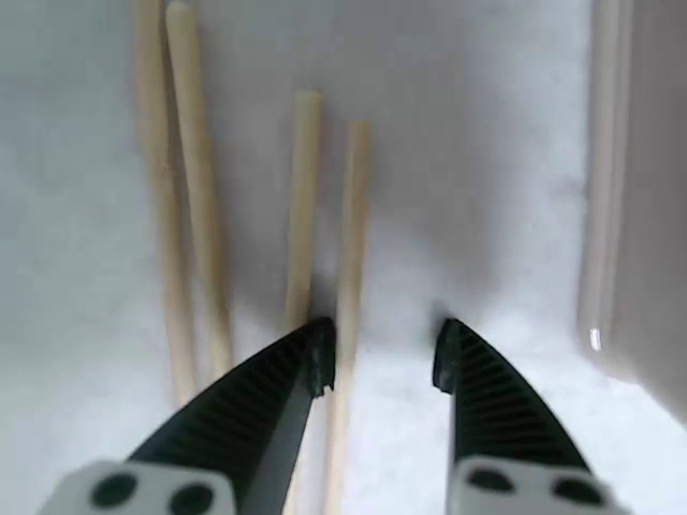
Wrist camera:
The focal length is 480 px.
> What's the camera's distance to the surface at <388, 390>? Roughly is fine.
147 millimetres
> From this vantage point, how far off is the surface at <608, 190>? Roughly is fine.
127 millimetres
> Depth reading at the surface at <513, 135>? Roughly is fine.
123 millimetres
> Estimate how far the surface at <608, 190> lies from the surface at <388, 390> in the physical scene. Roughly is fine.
83 millimetres
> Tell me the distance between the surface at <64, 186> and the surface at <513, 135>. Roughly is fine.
115 millimetres
